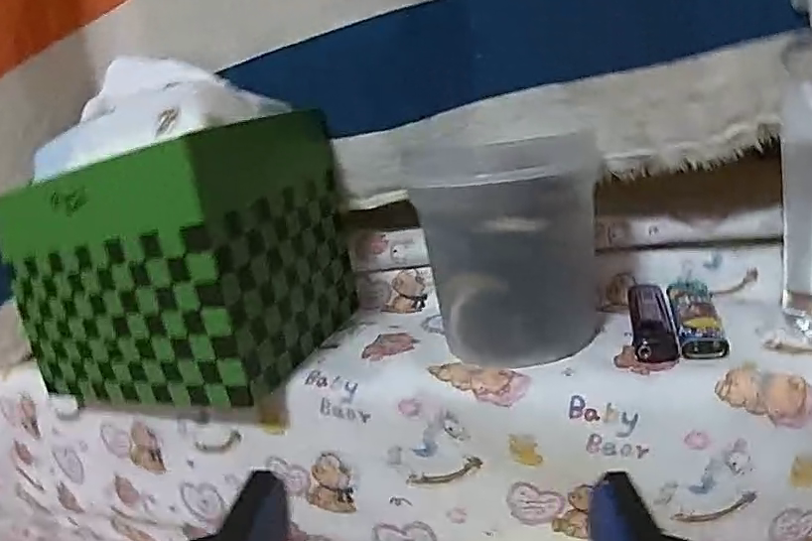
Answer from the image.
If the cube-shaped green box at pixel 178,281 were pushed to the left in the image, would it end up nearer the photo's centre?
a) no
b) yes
a

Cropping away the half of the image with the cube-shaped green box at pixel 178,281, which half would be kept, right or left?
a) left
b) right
b

